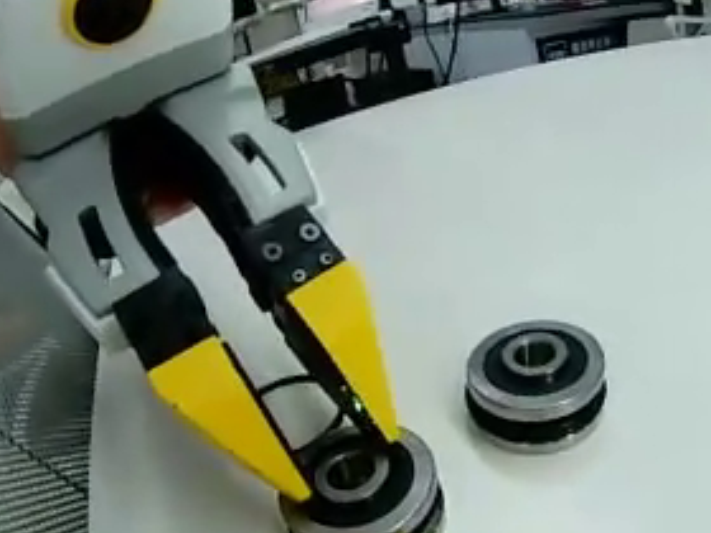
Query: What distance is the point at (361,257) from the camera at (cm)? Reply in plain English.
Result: The distance from the camera to the point at (361,257) is 29.0 cm.
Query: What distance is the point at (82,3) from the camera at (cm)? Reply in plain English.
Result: The distance from the camera to the point at (82,3) is 9.7 cm.
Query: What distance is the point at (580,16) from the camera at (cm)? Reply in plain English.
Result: The distance from the camera to the point at (580,16) is 186.6 cm.
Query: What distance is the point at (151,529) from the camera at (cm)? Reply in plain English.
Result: The distance from the camera to the point at (151,529) is 15.1 cm.
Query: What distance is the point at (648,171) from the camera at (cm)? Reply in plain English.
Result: The distance from the camera to the point at (648,171) is 30.5 cm.
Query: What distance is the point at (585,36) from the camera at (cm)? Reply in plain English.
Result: The distance from the camera to the point at (585,36) is 193.9 cm.
